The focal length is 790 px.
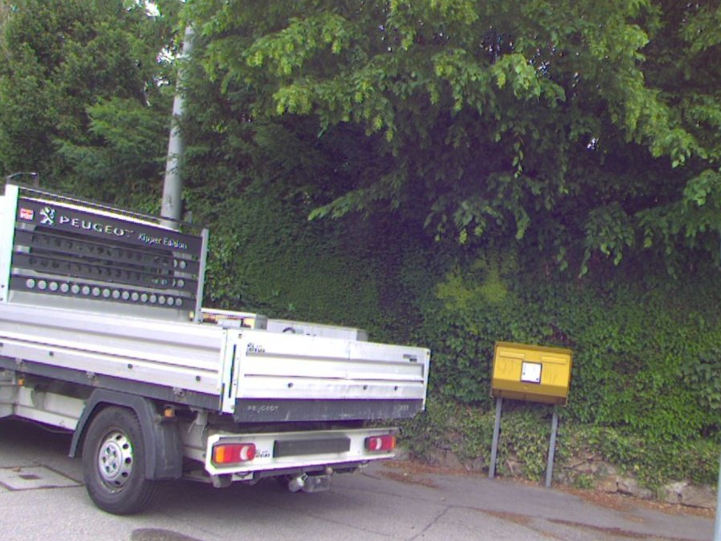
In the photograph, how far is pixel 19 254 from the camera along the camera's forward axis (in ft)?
22.5

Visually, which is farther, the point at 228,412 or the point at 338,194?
the point at 338,194

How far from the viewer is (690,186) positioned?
8587 mm

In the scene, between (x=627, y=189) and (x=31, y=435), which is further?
(x=627, y=189)

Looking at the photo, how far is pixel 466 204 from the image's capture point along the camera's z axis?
788cm

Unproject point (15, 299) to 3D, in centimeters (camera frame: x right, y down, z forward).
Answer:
(-284, 26, 700)

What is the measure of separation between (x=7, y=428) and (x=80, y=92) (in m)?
4.63

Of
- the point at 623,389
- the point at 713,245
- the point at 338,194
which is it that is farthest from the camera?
the point at 338,194

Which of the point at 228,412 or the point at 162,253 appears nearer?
the point at 228,412

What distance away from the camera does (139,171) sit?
10872 mm

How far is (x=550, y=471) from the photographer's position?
8596 millimetres

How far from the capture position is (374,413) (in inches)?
237

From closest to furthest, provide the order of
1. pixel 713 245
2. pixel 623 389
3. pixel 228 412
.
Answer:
pixel 228 412 < pixel 713 245 < pixel 623 389

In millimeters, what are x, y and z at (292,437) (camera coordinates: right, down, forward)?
(-561, 1357, 6711)

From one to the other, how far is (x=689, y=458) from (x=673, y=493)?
43cm

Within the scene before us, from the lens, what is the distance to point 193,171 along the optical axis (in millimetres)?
10157

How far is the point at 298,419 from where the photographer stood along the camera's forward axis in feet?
17.4

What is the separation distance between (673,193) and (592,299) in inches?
56.4

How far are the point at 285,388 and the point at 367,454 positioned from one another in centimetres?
142

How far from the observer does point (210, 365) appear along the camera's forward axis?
5038mm

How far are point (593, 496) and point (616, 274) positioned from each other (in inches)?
95.1

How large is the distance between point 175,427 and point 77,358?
0.93 metres

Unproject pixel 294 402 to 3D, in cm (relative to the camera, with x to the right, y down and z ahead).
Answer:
(-43, 85, 530)
